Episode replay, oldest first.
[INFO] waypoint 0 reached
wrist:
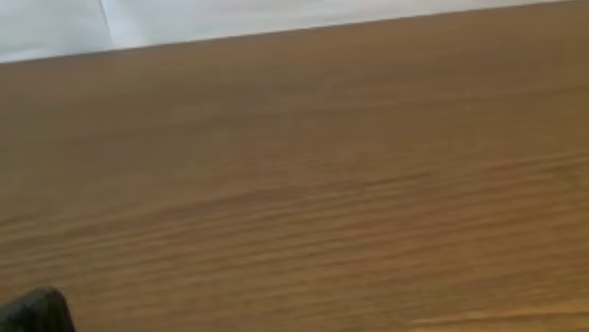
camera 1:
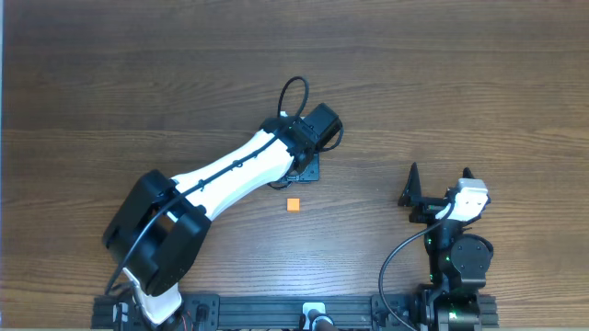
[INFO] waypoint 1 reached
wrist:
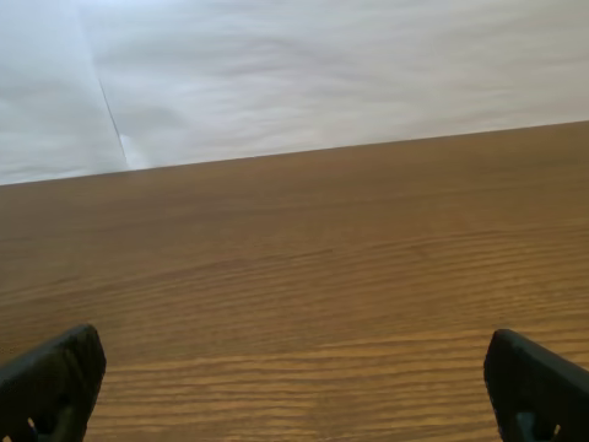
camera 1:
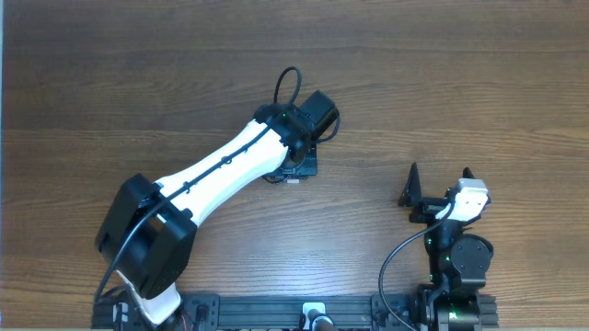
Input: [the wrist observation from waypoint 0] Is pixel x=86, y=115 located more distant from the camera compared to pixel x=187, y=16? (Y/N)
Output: N
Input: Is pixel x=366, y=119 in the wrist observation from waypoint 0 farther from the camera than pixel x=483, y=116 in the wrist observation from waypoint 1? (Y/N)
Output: N
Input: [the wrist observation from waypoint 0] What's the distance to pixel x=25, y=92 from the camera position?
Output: around 23.7 inches
